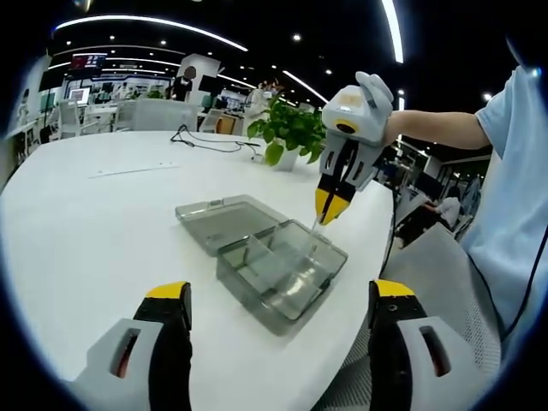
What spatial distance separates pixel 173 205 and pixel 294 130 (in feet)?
1.741

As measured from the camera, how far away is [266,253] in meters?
0.224

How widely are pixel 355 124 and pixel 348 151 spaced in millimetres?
74

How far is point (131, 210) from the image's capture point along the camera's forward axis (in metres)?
0.246

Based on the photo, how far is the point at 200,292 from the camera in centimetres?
18.1

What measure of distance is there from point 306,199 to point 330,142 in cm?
32.8

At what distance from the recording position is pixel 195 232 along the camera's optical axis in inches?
9.14

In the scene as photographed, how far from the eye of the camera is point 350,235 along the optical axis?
43.8cm

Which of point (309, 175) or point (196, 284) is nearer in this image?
point (196, 284)

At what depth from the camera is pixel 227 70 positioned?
14.156ft

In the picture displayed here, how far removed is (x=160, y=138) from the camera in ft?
2.292

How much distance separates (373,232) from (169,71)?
6.607 meters

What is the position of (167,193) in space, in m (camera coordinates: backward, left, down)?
(-0.334, 0.238, -0.022)

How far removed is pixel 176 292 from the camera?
8.2cm

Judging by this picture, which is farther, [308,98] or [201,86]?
[308,98]

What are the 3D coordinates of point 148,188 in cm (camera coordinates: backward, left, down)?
(-32.2, 28.6, -3.4)

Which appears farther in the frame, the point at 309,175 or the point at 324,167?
the point at 309,175
